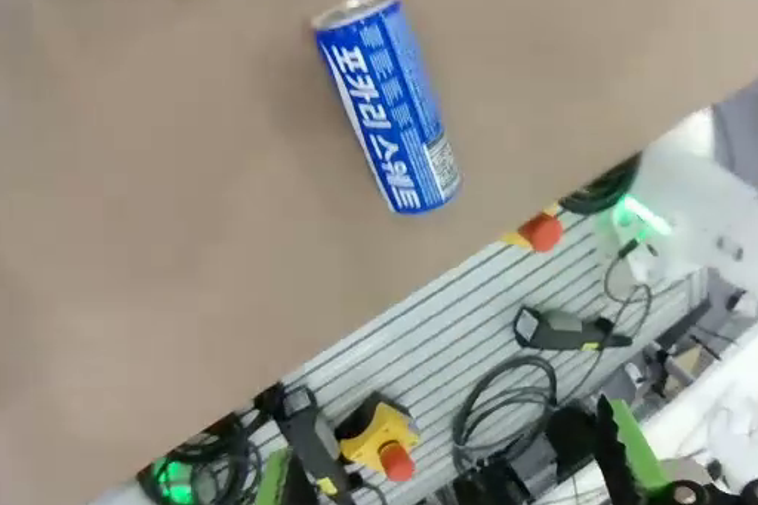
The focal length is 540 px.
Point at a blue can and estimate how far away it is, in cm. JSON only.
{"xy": [367, 43], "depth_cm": 26.0}
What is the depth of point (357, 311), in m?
0.417
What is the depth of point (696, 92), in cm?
44.3
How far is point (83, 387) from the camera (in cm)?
34.5
